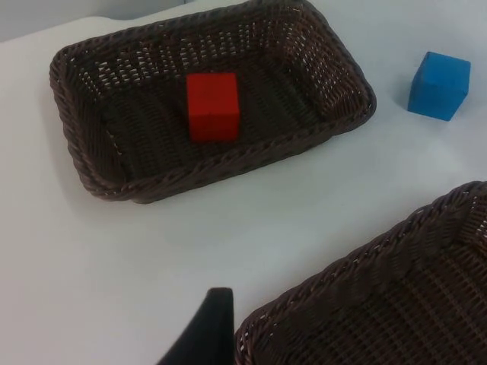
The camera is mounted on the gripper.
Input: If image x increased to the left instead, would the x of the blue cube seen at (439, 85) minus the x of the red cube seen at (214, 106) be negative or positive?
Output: Negative.
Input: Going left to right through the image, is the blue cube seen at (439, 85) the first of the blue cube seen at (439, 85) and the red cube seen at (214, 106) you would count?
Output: No.
